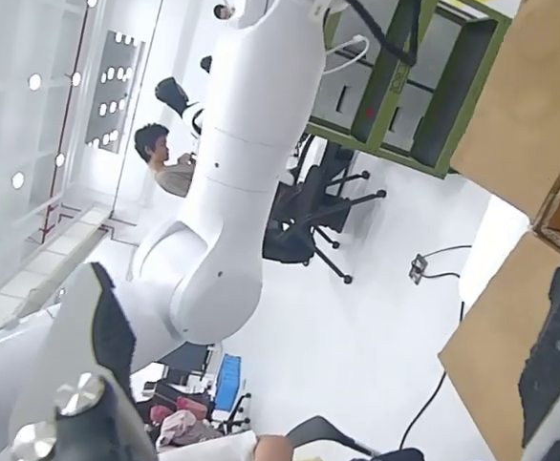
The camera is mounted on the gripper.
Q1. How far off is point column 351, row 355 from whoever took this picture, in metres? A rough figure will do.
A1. Depth: 2.33 m.

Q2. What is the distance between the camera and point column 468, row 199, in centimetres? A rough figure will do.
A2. 173 cm, roughly.

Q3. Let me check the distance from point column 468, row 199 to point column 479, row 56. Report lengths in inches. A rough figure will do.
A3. It's about 21 in.

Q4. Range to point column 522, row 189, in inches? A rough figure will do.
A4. Depth: 12 in.

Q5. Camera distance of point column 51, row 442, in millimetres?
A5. 82 mm from the camera.

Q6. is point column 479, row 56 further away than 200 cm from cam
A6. no

